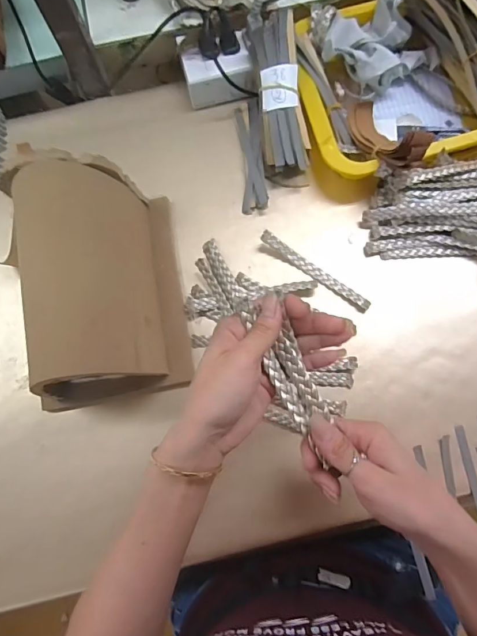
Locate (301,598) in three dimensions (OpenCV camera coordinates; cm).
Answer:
(5.5, 24.6, 34.0)

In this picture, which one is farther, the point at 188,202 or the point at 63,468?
the point at 188,202

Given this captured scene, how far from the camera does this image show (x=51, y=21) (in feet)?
1.367

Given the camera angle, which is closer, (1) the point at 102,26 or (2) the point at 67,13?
(2) the point at 67,13

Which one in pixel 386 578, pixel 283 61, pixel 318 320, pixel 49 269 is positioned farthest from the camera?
pixel 283 61

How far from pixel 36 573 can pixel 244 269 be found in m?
0.368

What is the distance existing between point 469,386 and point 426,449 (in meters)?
0.076

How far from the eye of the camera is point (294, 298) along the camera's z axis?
28.9 cm

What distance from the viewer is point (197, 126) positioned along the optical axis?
501 mm

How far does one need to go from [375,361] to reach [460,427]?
0.336ft

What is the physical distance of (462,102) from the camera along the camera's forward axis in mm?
471

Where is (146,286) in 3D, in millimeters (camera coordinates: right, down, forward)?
(-90, -30, 406)

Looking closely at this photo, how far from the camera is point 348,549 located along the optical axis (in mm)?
421

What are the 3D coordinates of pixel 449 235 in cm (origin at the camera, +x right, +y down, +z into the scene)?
(22.2, -8.6, 43.3)

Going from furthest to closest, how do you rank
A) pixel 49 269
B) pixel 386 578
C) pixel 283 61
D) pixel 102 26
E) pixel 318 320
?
1. pixel 102 26
2. pixel 283 61
3. pixel 386 578
4. pixel 49 269
5. pixel 318 320

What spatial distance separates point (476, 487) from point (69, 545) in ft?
1.322

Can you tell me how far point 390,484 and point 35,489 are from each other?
0.342 m

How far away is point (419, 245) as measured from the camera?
439mm

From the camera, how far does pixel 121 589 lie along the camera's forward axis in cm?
28.4

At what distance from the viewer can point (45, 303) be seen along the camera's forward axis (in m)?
0.345

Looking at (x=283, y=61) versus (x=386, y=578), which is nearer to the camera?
(x=386, y=578)

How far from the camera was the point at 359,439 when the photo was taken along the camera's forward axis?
29.0cm

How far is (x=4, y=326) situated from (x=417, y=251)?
1.487 ft
